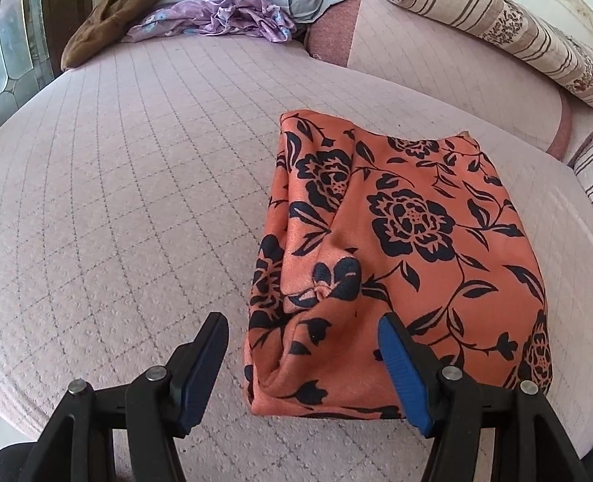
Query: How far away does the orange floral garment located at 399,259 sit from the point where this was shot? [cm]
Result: 17.9
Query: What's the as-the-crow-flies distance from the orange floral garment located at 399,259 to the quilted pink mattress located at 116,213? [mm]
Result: 229
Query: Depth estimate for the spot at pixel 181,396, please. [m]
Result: 0.067
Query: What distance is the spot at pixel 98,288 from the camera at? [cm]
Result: 16.9
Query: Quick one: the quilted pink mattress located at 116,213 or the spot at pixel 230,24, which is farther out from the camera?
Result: spot at pixel 230,24
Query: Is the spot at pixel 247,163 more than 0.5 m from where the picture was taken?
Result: nope
